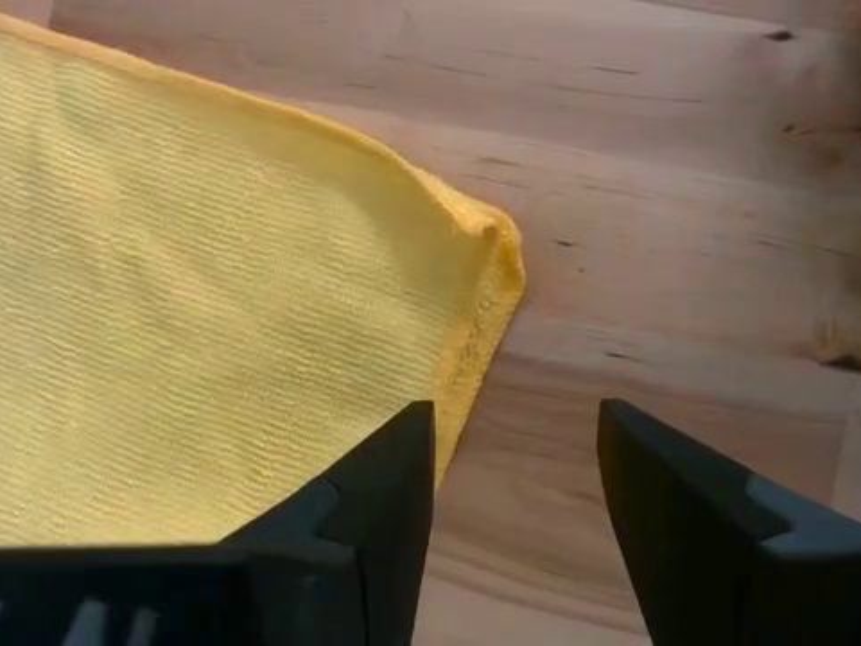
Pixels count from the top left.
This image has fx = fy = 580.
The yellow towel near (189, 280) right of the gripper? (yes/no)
no

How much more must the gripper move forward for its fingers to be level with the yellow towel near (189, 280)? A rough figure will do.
~0.06 meters

